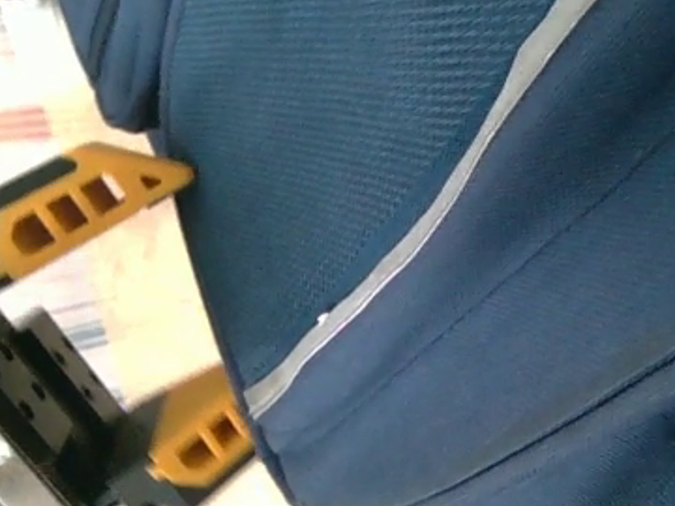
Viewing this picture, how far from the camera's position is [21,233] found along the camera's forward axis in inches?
8.25

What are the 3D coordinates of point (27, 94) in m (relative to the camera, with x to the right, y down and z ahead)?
(-0.315, -0.160, 0.804)

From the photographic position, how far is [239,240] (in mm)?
215

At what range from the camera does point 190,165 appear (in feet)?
0.75

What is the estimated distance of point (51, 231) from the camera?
210mm

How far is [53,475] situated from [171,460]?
0.117 feet

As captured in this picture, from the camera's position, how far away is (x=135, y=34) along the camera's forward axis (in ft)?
0.78

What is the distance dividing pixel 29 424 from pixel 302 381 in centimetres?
7.7

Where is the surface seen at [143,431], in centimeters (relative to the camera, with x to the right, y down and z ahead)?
(-6.4, 6.0, 24.7)

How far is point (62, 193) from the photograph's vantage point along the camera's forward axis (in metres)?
0.21

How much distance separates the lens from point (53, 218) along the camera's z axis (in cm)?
21.0

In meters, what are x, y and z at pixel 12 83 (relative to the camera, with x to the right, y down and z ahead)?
(-0.327, -0.170, 0.800)

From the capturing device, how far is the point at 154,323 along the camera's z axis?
1.966 feet

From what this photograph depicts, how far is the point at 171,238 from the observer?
51.4 cm
